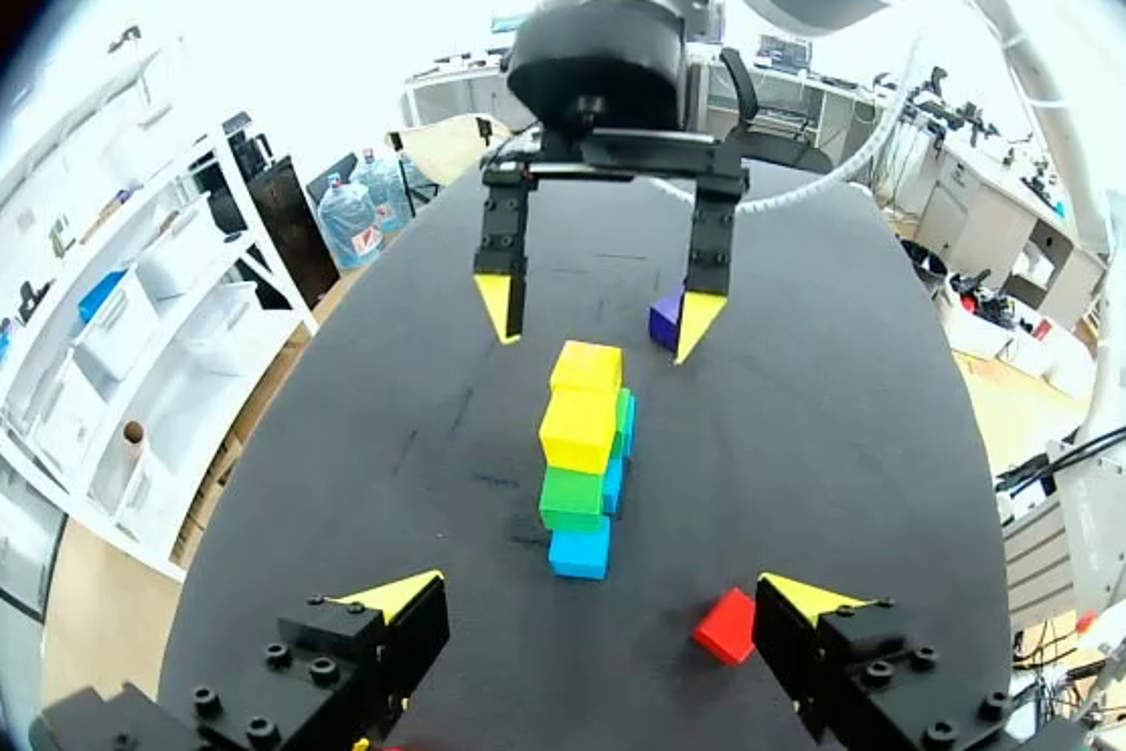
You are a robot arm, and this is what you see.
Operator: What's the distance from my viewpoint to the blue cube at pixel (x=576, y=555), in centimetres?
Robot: Around 22.1 centimetres.
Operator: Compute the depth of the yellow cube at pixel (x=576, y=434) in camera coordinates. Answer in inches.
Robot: Around 7.7 inches.
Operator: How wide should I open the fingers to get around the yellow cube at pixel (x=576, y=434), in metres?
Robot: Around 0.034 metres.
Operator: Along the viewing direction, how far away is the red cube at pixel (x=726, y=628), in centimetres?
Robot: Around 19.6 centimetres.
